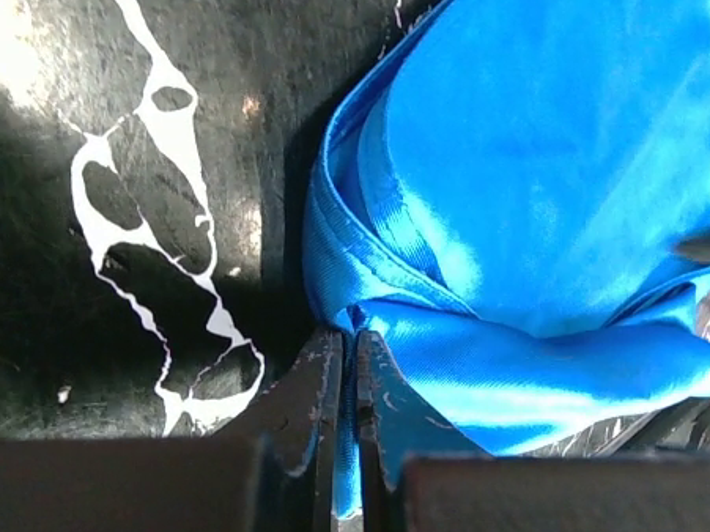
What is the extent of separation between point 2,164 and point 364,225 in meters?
0.075

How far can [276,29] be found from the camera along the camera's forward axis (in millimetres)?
114

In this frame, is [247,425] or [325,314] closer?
[247,425]

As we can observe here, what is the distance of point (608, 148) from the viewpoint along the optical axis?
8.12 inches

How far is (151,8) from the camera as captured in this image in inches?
3.85

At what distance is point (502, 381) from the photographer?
181 millimetres

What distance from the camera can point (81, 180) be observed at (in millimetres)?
101

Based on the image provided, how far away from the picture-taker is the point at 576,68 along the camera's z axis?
7.05 inches

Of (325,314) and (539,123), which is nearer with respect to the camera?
(325,314)

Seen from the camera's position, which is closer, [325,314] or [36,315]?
[36,315]

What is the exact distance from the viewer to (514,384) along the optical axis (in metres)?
0.184

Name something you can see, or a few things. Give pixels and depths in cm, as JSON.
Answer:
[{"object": "napkin", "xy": [534, 192], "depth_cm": 18.6}]

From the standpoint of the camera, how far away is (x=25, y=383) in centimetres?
10.7

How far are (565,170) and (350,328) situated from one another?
0.094m

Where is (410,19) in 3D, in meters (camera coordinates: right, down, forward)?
(0.012, -0.054, 0.134)

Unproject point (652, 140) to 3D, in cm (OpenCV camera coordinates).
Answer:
(11.1, -4.7, 22.5)

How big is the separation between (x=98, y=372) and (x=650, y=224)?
0.711ft
